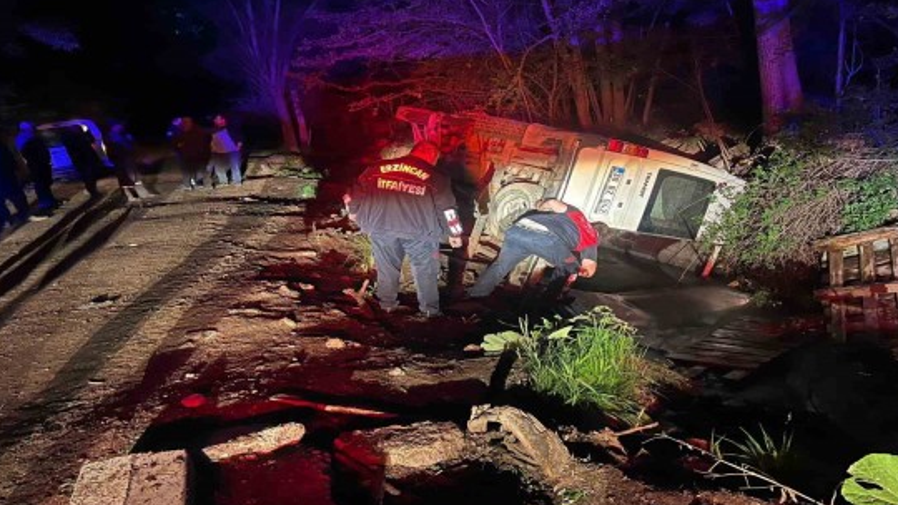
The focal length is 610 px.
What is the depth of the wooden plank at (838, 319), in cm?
609.0
